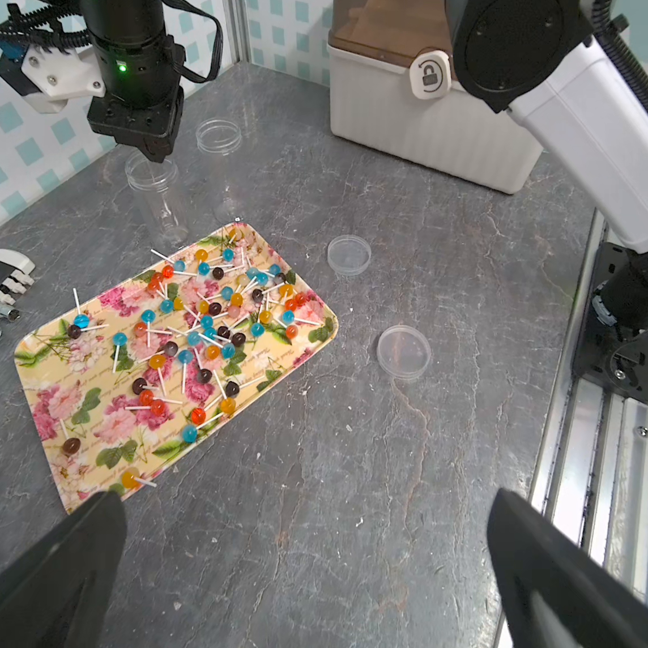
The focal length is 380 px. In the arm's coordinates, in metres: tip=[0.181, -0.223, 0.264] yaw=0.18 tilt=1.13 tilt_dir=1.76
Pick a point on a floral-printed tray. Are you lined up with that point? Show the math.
Floral-printed tray: at (79, 394)
Going straight down, the gripper lands at: (308, 585)
Error right in the image ≈ -0.232 m
Error up in the image ≈ 0.149 m
Image right, in the arm's axes = (cos(yaw), sin(yaw)) = (cos(0.18), sin(0.18)) = (0.984, 0.179)
Image up, in the arm's axes = (-sin(yaw), cos(yaw)) = (-0.179, 0.984)
Move = error right × image right + error up × image up = -0.232 × (0.984, 0.179) + 0.149 × (-0.179, 0.984) = (-0.255, 0.105) m
Target = tip + move = (0.181, -0.223) + (-0.255, 0.105) = (-0.074, -0.118) m
Distance to move = √((-0.255)² + 0.105²) = 0.276 m
Lined up (within 0.02 m)? 0.276 ≥ 0.02, so no
